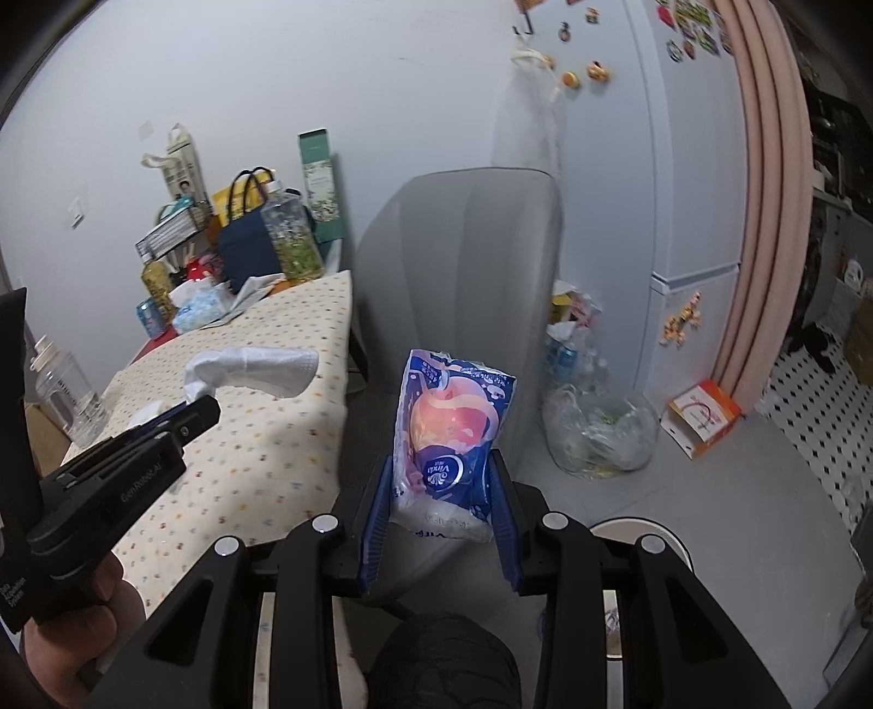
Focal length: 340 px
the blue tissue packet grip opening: 3.6cm
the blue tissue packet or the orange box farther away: the orange box
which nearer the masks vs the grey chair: the masks
